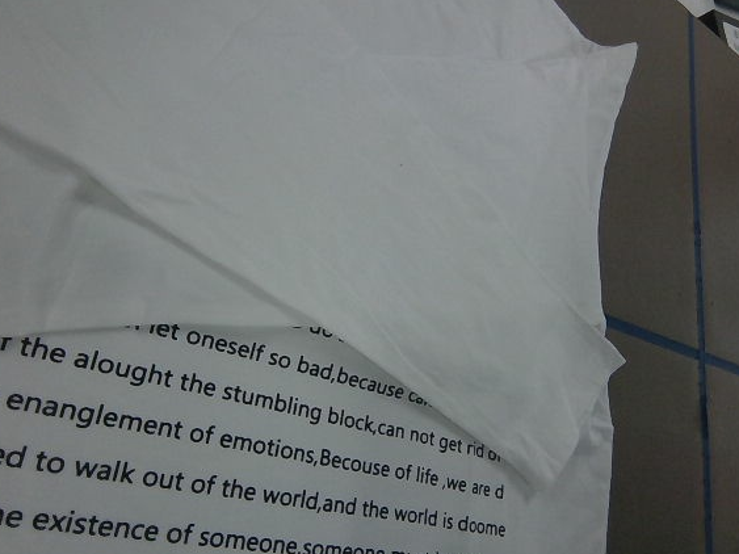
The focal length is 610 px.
**Question:** At what distance from the camera does pixel [352, 167] appear?
**Answer:** About 0.378 m.

**Question:** What is the depth value of pixel [524, 5]?
**Answer:** About 0.513 m.

**Question:** Guess how far pixel [365, 394] is from the lens.
**Answer:** About 0.354 m.

**Question:** Tell me how far into the scene pixel [420, 55] sits, measured from the camera.
**Answer:** About 0.432 m.

**Question:** Quick one: pixel [34, 458] nearer the lens than pixel [96, 75]?
**Answer:** Yes.

